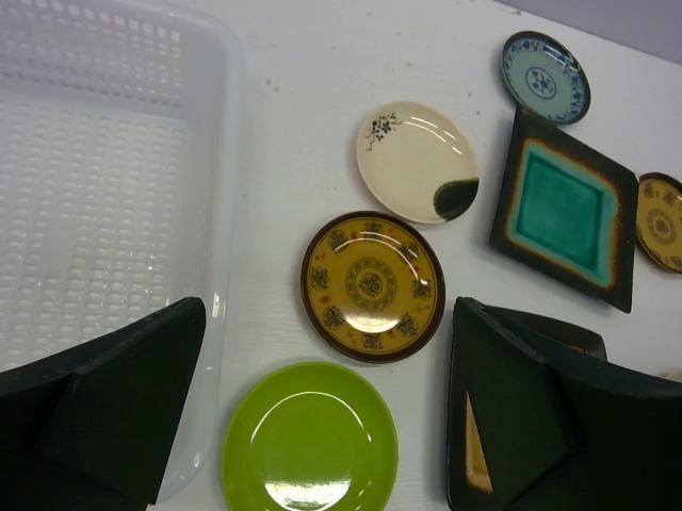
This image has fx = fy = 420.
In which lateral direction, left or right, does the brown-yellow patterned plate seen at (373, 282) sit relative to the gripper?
right
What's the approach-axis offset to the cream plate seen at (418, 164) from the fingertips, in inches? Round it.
12 in
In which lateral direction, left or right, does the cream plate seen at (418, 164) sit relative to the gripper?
right
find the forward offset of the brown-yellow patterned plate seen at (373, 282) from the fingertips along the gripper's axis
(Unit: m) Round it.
0.16 m
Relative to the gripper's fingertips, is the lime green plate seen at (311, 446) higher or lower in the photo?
lower
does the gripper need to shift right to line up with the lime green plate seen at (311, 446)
no
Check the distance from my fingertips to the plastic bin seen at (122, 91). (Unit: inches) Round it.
13 in
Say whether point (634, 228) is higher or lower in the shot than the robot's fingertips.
higher
